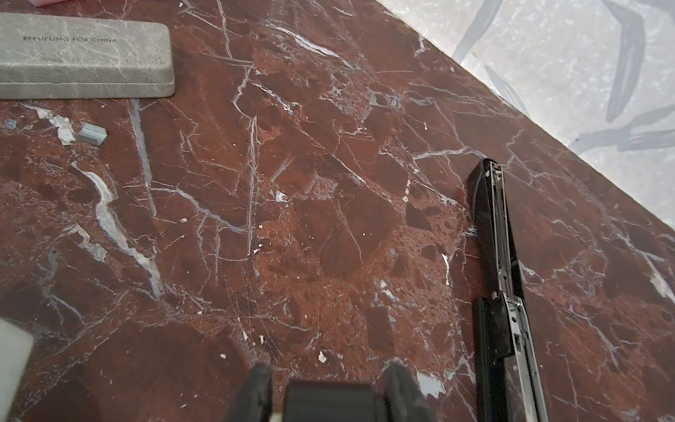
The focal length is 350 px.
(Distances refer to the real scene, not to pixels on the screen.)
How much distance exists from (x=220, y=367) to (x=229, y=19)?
0.370 m

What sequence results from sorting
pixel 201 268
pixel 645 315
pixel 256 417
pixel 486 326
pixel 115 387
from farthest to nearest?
pixel 645 315 → pixel 486 326 → pixel 201 268 → pixel 115 387 → pixel 256 417

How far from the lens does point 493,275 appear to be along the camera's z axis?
0.297m

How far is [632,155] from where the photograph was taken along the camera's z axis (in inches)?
17.99

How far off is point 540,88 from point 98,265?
543mm

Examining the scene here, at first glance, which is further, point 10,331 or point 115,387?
point 115,387

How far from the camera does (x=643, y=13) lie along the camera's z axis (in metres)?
0.388

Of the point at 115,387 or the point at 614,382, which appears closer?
the point at 115,387

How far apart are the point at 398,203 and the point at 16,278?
0.289 m

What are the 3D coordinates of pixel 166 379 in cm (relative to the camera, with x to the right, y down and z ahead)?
(-10.2, 9.3, 21.6)

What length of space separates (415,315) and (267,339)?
11.5 cm

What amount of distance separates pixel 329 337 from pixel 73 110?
276 mm

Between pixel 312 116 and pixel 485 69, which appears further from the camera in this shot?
pixel 485 69

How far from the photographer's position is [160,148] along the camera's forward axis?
0.295 m

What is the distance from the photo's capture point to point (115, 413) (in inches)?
7.93

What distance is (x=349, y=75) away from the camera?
42.3 centimetres

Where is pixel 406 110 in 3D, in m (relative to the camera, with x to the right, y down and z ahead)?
(0.081, -0.113, 0.417)

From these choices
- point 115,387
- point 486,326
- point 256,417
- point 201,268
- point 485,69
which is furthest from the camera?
point 485,69

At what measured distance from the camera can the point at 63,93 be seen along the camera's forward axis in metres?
0.286

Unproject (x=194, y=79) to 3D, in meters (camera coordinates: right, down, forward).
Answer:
(-0.147, -0.126, 0.348)

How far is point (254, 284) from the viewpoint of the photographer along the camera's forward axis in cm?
26.0

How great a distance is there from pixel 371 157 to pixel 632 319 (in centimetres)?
27.8

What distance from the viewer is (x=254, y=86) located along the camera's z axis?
367 millimetres
